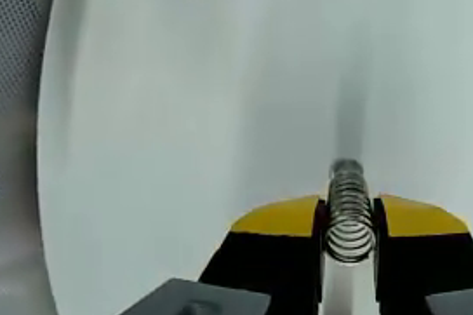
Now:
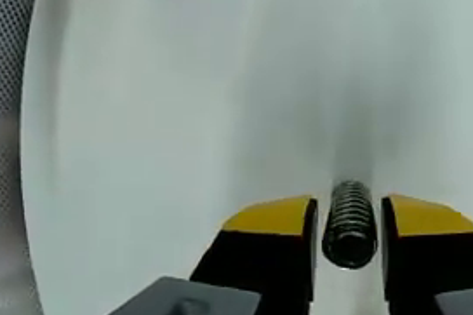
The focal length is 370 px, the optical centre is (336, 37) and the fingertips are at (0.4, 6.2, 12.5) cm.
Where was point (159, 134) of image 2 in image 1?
[169, 130]
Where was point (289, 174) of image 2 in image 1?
[288, 170]
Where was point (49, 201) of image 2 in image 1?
[64, 190]
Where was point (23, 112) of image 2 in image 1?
[40, 106]
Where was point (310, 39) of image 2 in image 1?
[304, 48]
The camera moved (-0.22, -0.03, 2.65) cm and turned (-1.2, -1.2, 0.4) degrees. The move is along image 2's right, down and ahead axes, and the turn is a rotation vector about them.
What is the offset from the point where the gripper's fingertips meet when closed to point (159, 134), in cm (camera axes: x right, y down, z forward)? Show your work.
Match in image 1: (169, 130)
Lens distortion: large, but it mostly cancels out here
Corrected for the turn = (169, 130) rotated by (1.2, 1.2, -0.4) degrees = (180, 122)
Shift in x = 180 - 159 = 21 px
Pixels from centre = 180 - 336 = -156 px
Depth = (focal length * move right - pixels from centre * move ahead) / shift = (370 * (-0.22) - (-156) * 2.65) / 21 = (-81.4 - (-413.4)) / 21 = 332 / 21 = 15.8 cm
Right of the camera ≈ -8.5 cm
Down from the camera ≈ 4.7 cm
From the fingertips = (right, down, depth) - fingertips = (-8.5, 4.7, 15.8) - (0.4, 6.2, 12.5) = (-8.9, -1.5, 3.3) cm
Would the fingertips close on that exact spot? no
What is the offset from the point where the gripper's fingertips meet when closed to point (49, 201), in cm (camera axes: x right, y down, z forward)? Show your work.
Match in image 1: (64, 190)
Lens distortion: too large to triangulate
Depth by eye ≈ 14.3 cm
Right of the camera ≈ -15.9 cm
Down from the camera ≈ 9.1 cm
From the fingertips = (right, down, depth) - fingertips = (-15.9, 9.1, 14.3) - (0.4, 6.2, 12.5) = (-16.3, 2.9, 1.8) cm
Would the fingertips close on that exact spot? no
